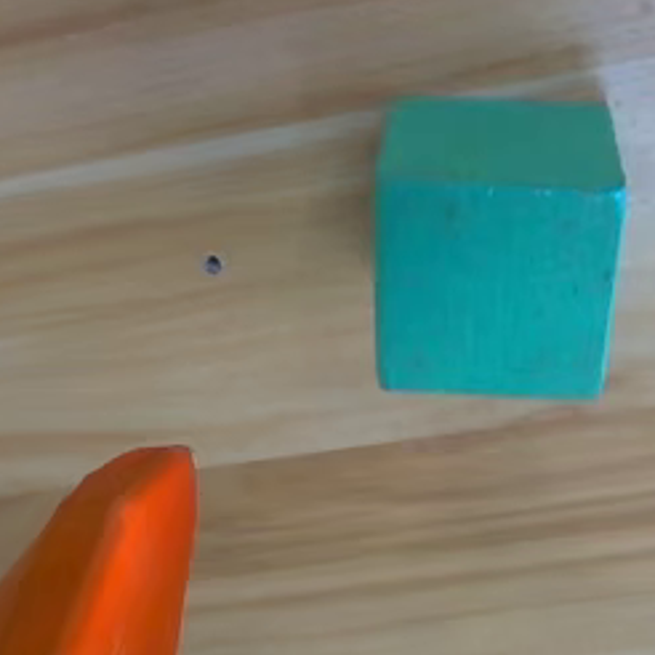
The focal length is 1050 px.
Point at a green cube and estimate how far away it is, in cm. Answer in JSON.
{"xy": [501, 195], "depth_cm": 16.4}
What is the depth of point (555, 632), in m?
0.280
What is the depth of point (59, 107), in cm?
20.2
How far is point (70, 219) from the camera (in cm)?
21.6
